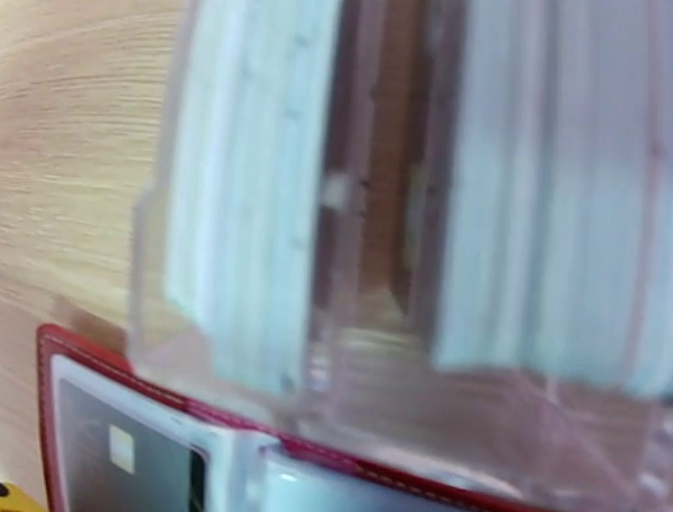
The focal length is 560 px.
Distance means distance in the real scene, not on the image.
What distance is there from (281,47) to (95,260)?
4.32 inches

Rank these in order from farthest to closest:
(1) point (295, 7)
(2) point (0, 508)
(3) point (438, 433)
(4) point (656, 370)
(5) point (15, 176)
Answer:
1. (5) point (15, 176)
2. (2) point (0, 508)
3. (3) point (438, 433)
4. (1) point (295, 7)
5. (4) point (656, 370)

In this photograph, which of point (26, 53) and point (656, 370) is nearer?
point (656, 370)

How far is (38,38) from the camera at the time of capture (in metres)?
0.157

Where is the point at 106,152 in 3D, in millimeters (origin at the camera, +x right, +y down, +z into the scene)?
(-63, -29, 138)

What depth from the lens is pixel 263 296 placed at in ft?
0.168

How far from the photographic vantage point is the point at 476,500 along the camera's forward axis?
96mm

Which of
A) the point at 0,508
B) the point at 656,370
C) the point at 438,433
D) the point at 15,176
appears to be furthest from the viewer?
the point at 15,176

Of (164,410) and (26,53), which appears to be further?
(26,53)

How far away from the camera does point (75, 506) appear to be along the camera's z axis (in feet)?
0.452

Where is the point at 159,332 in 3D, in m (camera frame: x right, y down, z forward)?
(-0.044, 0.018, 0.130)

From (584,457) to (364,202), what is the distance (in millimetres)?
64

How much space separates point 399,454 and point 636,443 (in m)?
0.046

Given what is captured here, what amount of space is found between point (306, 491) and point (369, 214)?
5.8 cm

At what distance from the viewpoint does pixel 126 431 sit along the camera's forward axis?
0.126 m

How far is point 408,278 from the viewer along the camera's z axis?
10.3 cm

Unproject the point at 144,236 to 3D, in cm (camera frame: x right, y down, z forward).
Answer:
(-4.8, -0.5, 13.1)

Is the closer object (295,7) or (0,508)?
(295,7)

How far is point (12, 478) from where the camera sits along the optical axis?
16.7cm

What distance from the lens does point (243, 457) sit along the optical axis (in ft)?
0.374

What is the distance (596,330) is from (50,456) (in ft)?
0.546

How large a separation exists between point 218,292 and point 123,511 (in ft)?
0.356

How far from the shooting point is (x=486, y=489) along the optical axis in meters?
0.096
